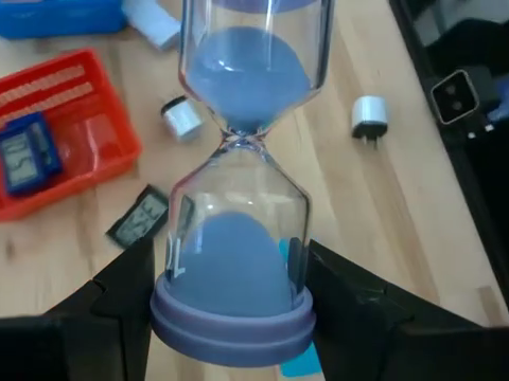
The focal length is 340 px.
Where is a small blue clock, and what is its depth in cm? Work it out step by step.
Pixel: (25, 156)
Edge pixels: (2, 164), (41, 154)
Apparent size = √((41 − 2)² + (164 − 154)²) = 40 px
Actual size ≈ 3.4 cm
Distance = focal length × actual size ÷ apparent size = 340 × 3.4 ÷ 40 = 28.9 cm
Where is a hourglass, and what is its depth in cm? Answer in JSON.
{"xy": [237, 201], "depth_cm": 7.7}
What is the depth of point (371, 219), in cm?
33.5
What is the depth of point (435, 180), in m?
0.349
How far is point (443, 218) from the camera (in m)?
0.340
